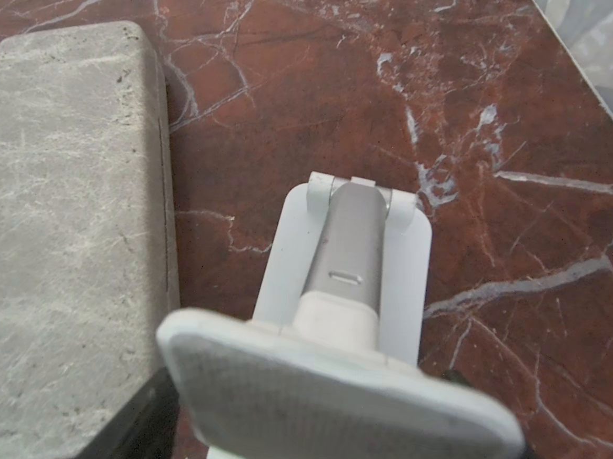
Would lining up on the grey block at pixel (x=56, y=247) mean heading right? Nope.
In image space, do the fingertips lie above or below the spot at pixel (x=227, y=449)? Above.
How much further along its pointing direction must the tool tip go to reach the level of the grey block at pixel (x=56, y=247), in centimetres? Approx. 4.1 cm.
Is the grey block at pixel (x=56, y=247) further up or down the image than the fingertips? Up.
